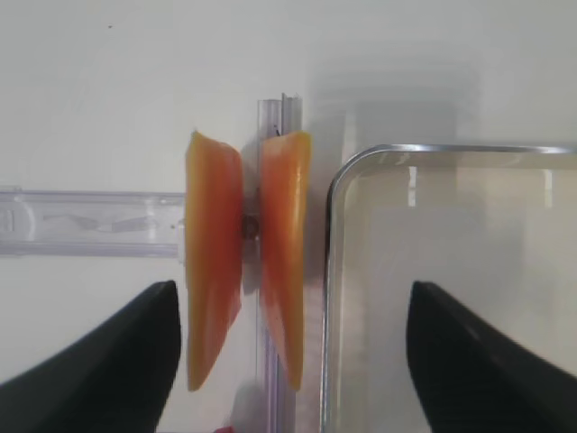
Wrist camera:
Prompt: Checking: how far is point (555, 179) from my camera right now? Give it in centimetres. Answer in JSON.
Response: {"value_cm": 23.3}

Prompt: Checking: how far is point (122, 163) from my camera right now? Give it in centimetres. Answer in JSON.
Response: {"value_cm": 23.9}

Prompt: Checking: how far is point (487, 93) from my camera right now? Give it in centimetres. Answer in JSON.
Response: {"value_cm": 22.6}

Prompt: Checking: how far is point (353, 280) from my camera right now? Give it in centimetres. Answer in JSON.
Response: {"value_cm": 24.2}

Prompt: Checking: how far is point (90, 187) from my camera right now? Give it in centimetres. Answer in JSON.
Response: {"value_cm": 24.1}

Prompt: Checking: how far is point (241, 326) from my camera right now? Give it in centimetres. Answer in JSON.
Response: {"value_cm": 24.6}

